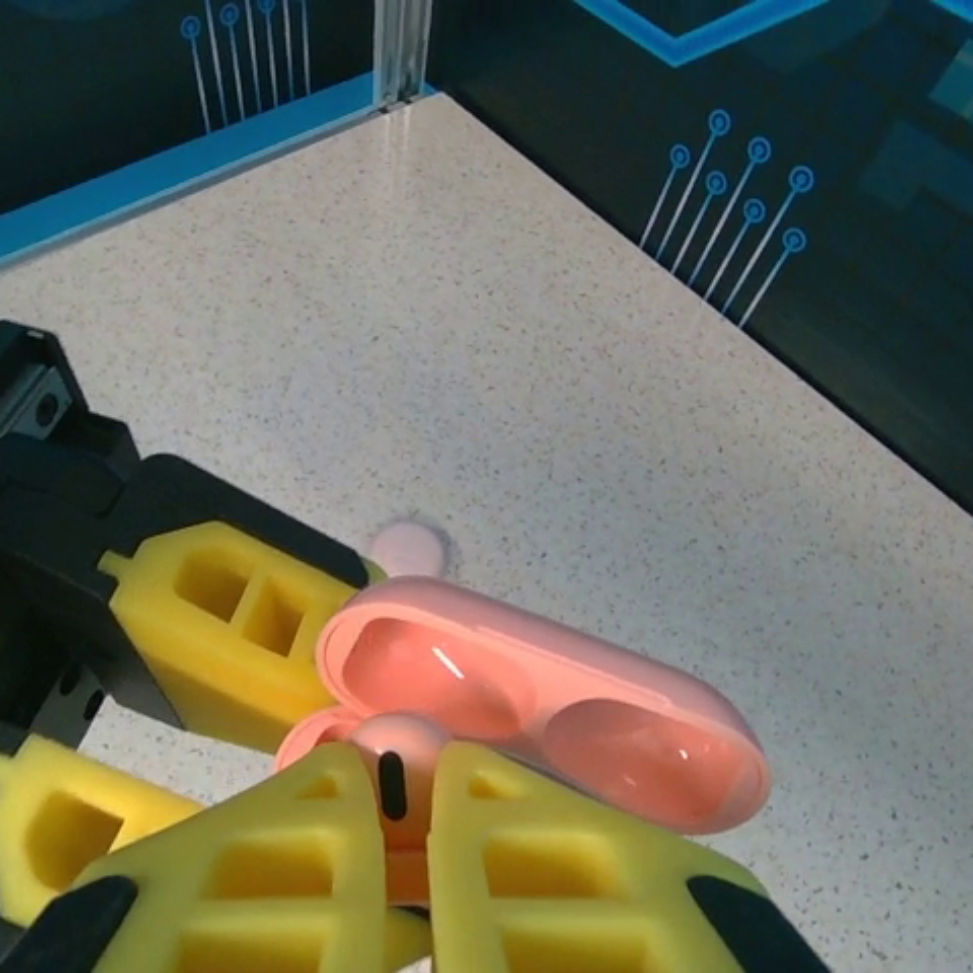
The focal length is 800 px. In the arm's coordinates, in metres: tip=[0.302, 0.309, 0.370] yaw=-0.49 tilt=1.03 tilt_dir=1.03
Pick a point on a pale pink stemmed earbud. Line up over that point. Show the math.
Pale pink stemmed earbud: pixel (388, 740)
Spot straight below the gripper: (351, 948)
Gap right in the image ~ -0.002 m
Gap up in the image ~ 0.004 m
Image right, in the arm's axes = (cos(yaw), sin(yaw)) = (cos(-0.49), sin(-0.49)) = (0.882, -0.471)
Image up, in the arm's axes = (-sin(yaw), cos(yaw)) = (0.471, 0.882)
Move = gap right * image right + gap up * image up = -0.002 * (0.882, -0.471) + 0.004 * (0.471, 0.882) = (0.000, 0.004) m
Target = tip + move = (0.302, 0.309) + (0.000, 0.004) = (0.302, 0.313) m
Length of the move = sqrt(0.000**2 + 0.004**2) = 0.004 m
Lined up before the move (within 0.02 m)? 0.004 < 0.02, so yes
